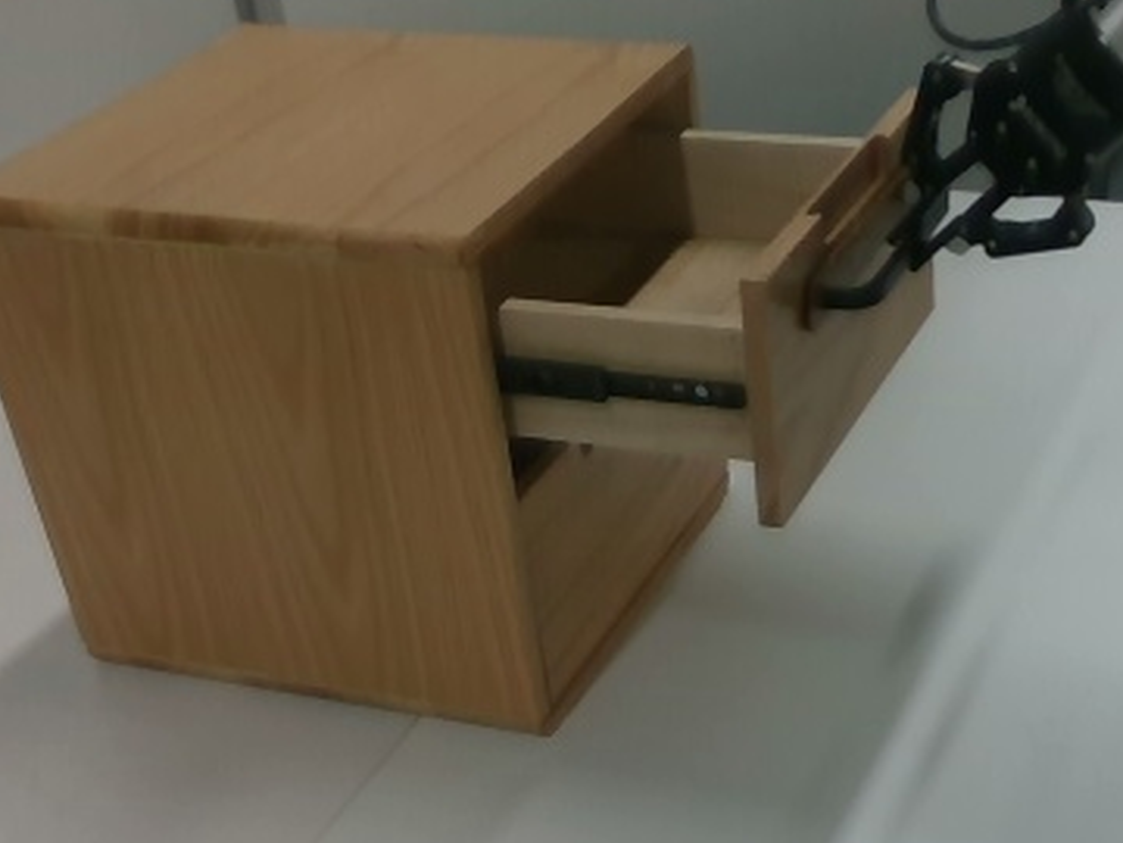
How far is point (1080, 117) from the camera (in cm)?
100.0
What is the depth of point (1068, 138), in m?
1.011
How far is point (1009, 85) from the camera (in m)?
1.032
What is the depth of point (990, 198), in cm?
106.3
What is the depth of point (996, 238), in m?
1.080
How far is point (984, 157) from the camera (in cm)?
105.9
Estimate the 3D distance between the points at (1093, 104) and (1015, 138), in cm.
6.2
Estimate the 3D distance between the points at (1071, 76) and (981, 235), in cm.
11.9
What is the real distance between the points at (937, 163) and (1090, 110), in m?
0.113
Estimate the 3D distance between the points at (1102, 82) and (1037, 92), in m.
0.036
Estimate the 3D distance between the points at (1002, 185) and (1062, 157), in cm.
3.6
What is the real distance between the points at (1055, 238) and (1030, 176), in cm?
4.0
